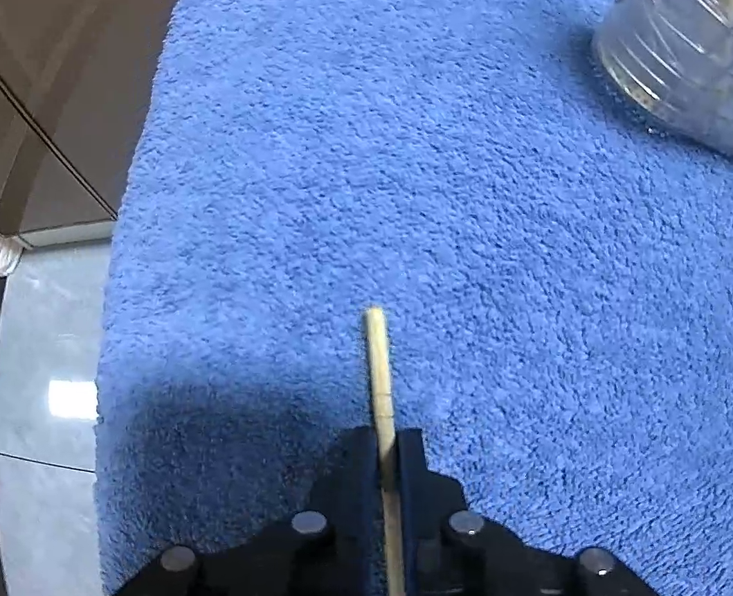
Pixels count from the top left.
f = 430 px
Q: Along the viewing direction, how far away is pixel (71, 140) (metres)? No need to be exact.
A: 0.35
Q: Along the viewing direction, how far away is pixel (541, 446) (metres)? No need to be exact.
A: 0.12
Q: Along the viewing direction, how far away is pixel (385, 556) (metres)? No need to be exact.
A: 0.11
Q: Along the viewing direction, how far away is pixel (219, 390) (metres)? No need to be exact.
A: 0.12
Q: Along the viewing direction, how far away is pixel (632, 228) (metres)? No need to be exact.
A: 0.15
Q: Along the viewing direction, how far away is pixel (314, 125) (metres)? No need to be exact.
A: 0.15
